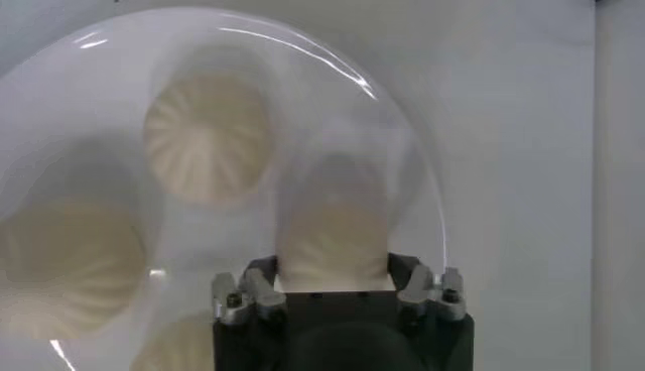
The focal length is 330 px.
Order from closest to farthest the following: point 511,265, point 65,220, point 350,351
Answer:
point 350,351
point 65,220
point 511,265

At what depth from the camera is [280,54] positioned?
0.23m

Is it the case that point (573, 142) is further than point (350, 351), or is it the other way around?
point (573, 142)

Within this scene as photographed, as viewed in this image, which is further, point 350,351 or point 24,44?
point 24,44

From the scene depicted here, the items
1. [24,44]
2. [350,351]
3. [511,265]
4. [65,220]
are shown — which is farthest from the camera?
[511,265]

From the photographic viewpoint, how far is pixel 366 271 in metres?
0.22

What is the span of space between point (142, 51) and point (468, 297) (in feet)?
0.98

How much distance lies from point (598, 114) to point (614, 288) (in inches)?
6.29

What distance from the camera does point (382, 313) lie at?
151mm

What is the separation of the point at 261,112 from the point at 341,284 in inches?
4.88

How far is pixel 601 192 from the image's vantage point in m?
0.30

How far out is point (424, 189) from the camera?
0.24 meters

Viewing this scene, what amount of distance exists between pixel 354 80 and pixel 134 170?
0.16 m

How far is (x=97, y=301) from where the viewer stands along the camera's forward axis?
0.597ft

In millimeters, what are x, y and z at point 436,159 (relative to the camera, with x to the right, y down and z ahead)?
(91, -25, 267)

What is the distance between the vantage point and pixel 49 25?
21.5 centimetres

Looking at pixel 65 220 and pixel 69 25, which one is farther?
pixel 69 25

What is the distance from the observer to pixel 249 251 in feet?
0.77

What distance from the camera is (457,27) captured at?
274mm

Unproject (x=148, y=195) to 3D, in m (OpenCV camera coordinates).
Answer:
(-0.118, 0.002, 0.222)

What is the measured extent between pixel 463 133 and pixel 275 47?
163 mm

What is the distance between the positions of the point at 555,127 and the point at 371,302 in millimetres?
250

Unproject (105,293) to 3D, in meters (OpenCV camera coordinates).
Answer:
(-0.123, 0.057, 0.184)
